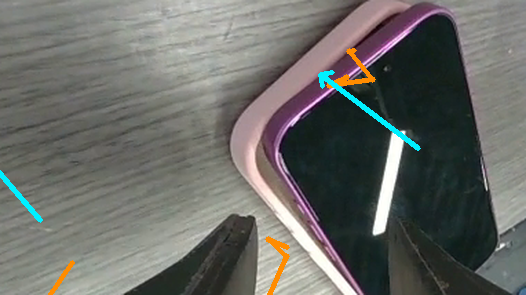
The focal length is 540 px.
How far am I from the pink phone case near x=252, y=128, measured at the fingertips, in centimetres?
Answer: 3.4
